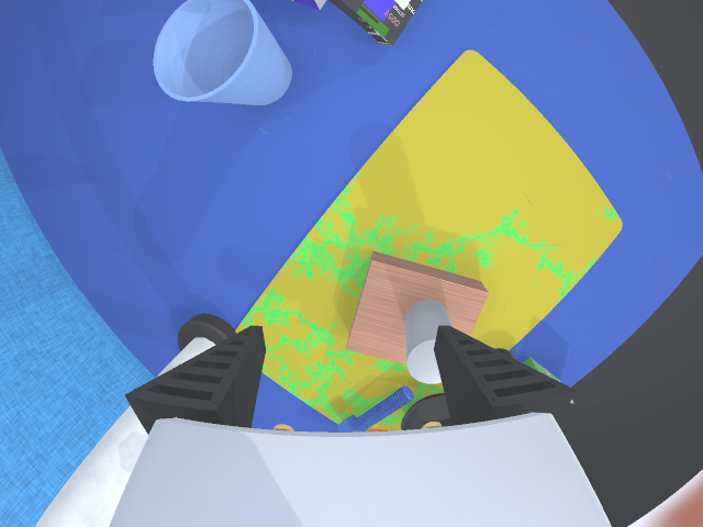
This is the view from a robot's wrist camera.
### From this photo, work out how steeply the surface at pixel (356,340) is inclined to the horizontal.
1°

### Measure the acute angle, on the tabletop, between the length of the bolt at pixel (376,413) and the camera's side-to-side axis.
48°

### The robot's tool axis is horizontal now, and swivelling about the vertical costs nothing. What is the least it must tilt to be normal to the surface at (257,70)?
6°

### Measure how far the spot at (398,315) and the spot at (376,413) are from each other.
13.7 centimeters

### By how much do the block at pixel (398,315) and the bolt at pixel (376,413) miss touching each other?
4.2 centimeters

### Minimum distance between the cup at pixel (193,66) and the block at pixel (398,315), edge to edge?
17.0 centimeters

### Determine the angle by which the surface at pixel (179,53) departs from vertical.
7°

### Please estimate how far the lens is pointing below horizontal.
70°

